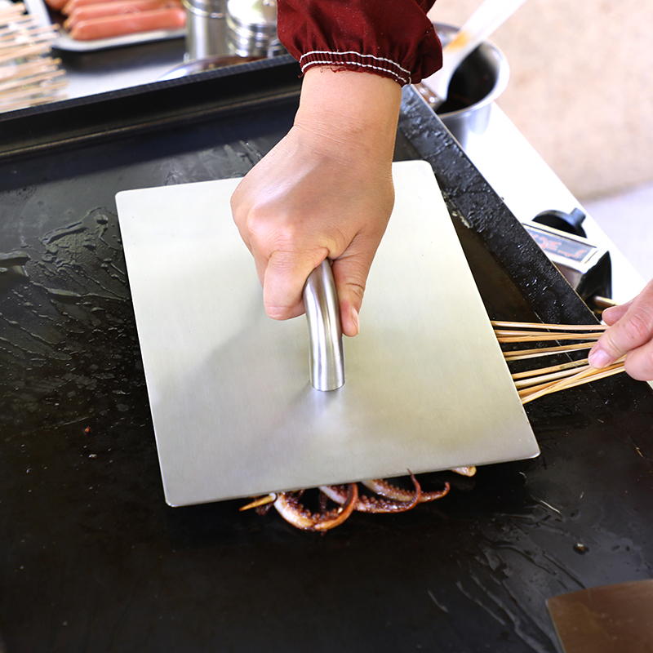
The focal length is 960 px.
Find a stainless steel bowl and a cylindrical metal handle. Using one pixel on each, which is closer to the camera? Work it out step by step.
Stainless steel bowl: pixel (473, 88), depth ≈ 78.6 cm
Cylindrical metal handle: pixel (323, 330), depth ≈ 46.4 cm
Depths: 46.4 < 78.6
Closer: cylindrical metal handle
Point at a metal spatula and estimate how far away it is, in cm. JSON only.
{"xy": [266, 360], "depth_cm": 50.5}
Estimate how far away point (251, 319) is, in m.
0.522
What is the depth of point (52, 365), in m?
0.505
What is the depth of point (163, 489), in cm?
46.0
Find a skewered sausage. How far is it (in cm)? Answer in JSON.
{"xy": [128, 24], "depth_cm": 92.2}
